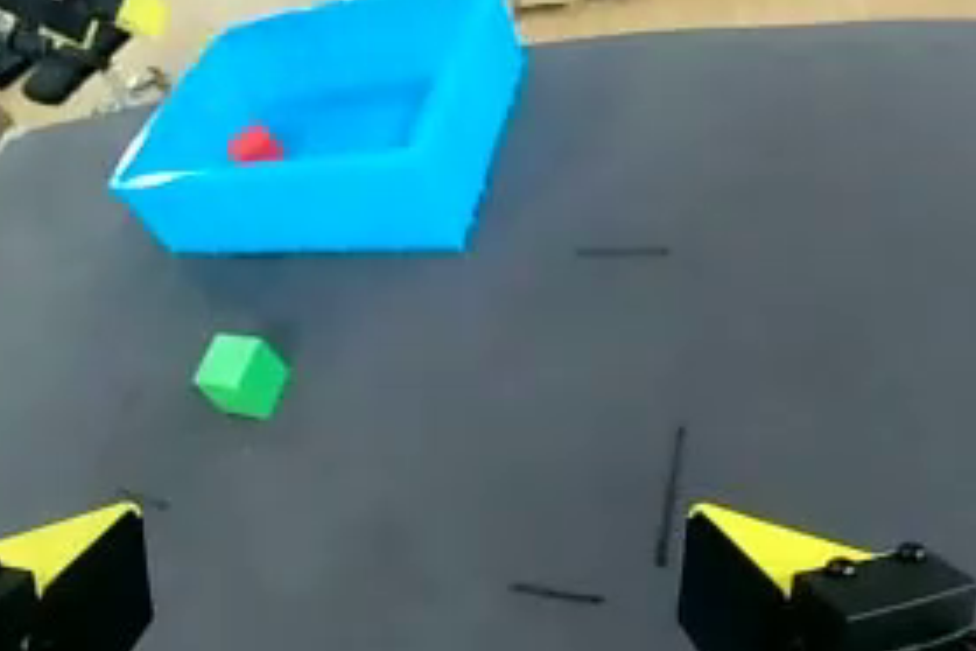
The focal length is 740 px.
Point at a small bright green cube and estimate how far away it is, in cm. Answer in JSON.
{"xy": [243, 376], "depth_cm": 34.7}
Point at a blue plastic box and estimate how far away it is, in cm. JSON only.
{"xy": [390, 85], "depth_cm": 50.6}
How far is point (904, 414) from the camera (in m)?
0.24
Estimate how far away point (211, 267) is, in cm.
46.2
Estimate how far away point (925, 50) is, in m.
0.35
